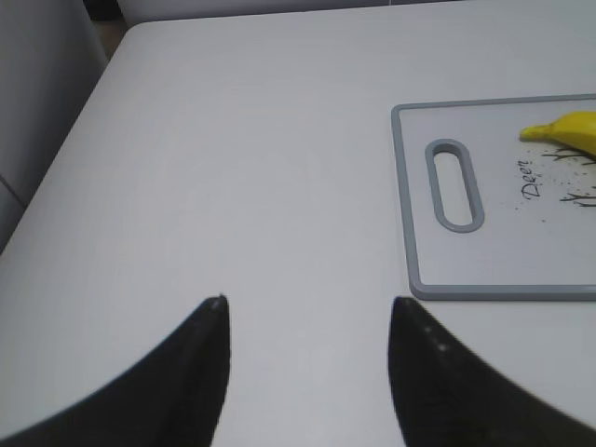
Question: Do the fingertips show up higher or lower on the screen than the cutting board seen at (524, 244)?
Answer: lower

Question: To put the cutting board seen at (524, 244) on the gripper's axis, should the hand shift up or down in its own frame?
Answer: down

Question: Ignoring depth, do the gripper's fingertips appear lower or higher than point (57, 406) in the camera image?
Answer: higher

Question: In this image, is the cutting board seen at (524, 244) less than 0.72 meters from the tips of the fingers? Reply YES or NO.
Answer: YES

